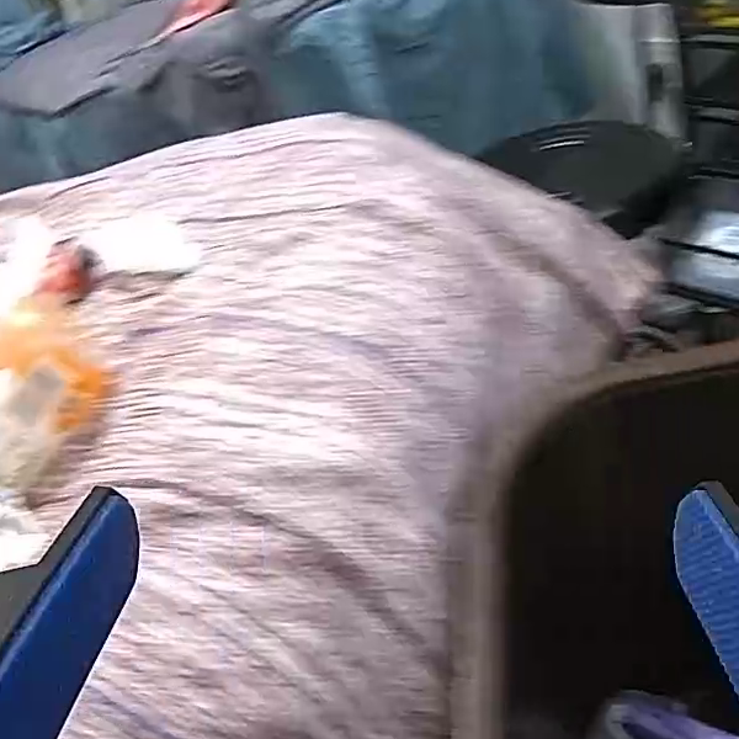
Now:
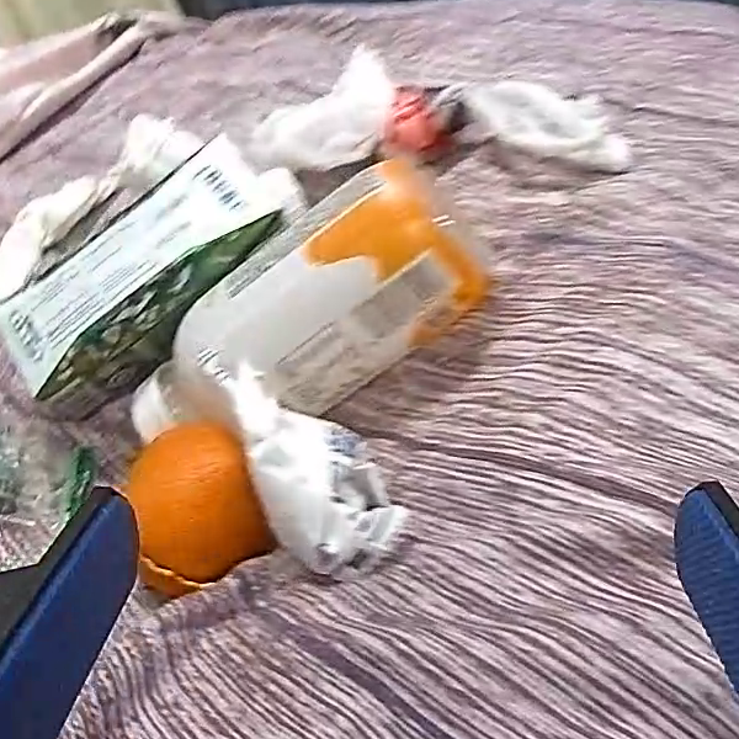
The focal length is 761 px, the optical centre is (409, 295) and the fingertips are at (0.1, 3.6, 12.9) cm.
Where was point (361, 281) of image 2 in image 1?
[2, 387]
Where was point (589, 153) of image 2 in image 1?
[168, 263]
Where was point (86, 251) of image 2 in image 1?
out of view
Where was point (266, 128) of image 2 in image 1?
out of view
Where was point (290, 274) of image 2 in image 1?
out of view
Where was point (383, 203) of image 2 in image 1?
[13, 329]
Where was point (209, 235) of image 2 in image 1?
out of view
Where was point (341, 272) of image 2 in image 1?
out of view
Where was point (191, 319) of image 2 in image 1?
out of view
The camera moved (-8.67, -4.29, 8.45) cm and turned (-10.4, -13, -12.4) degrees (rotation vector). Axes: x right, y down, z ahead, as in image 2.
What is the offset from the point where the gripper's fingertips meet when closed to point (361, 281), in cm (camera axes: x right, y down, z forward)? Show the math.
Same point in image 1: (2, 387)
Lens distortion: too large to triangulate
Depth by eye ≈ 23.9 cm
Right of the camera = (x - centre x) × depth / focal length = (361 - 409) × 23.9 / 761 = -1.5 cm
Down from the camera = (y - centre y) × depth / focal length = (281 - 295) × 23.9 / 761 = -0.4 cm
From the fingertips = (right, down, depth) - fingertips = (-1.5, -0.4, 23.9) - (0.1, 3.6, 12.9) = (-1.6, -4.0, 11.0) cm
Between the fingers? no
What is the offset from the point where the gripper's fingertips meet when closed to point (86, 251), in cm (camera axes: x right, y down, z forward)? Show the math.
Same point in image 1: out of view, so can't triangulate
Depth by eye ≈ 27.3 cm
Right of the camera ≈ -12.4 cm
Down from the camera ≈ -1.7 cm
From the fingertips = (right, down, depth) - fingertips = (-12.4, -1.7, 27.3) - (0.1, 3.6, 12.9) = (-12.5, -5.3, 14.4) cm
Between the fingers? no
